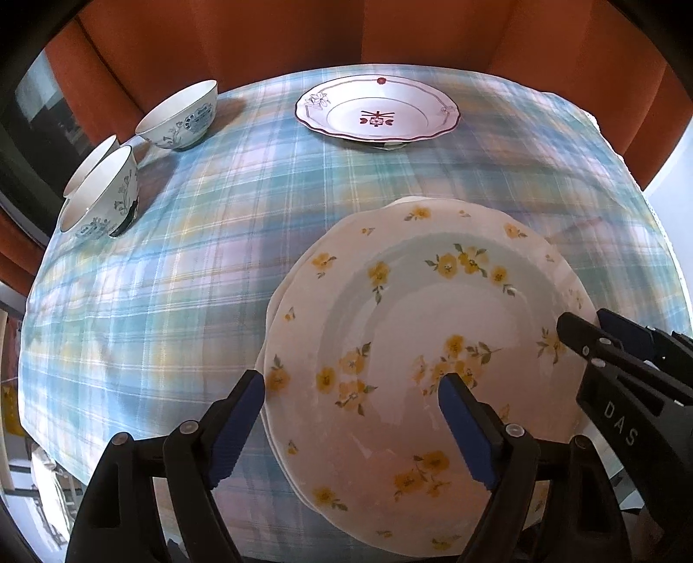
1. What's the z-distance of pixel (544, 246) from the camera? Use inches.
Depth: 5.5 inches.
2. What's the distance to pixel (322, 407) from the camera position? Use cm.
Around 12.2 centimeters.
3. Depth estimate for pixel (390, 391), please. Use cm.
Around 14.3 centimeters.
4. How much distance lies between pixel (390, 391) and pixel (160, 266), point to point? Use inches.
About 8.9 inches, straight-line.
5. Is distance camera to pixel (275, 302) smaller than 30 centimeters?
yes
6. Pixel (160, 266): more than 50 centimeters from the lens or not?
no
